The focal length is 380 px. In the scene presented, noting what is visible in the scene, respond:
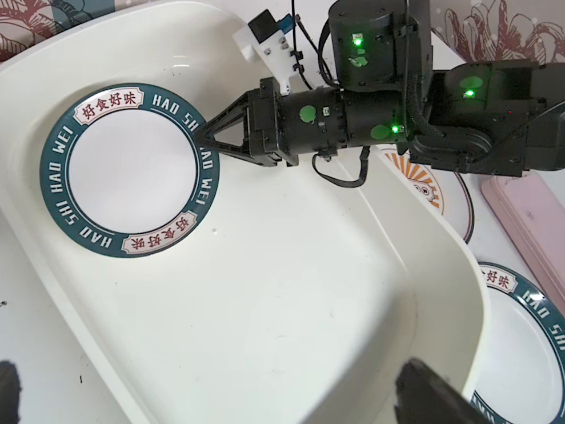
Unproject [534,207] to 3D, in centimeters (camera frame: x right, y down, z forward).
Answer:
(32.2, -1.2, 59.0)

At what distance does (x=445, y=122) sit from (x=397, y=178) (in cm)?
11.8

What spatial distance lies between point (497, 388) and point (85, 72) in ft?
1.80

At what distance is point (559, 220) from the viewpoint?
0.60 m

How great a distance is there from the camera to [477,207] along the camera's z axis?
592 mm

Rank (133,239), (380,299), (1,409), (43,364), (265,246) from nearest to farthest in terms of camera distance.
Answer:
(1,409), (43,364), (133,239), (265,246), (380,299)

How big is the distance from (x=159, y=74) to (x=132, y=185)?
0.16 m

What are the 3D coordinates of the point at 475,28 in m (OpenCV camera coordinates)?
(0.346, -0.320, 0.759)

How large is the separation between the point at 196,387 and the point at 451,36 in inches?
29.69

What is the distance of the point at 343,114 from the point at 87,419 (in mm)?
324

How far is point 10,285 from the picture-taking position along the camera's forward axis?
325 mm

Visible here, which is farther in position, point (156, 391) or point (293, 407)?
point (293, 407)

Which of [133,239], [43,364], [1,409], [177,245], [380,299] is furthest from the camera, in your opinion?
[380,299]

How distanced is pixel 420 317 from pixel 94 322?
33.2cm

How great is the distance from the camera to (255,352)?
39.1 centimetres

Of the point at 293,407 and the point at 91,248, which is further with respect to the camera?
the point at 293,407

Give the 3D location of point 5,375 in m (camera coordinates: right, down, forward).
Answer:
(-0.063, 0.035, 0.083)

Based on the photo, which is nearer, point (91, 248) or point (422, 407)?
point (422, 407)

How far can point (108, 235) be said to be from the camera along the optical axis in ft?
1.19

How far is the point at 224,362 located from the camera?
1.233ft

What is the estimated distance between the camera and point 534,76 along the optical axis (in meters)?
0.30

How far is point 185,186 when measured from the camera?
1.360 ft

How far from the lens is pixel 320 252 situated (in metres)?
0.46
